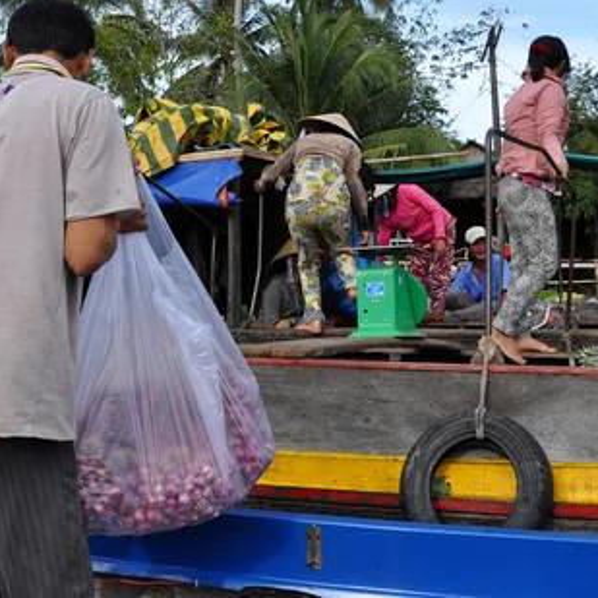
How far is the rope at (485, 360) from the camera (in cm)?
326.4
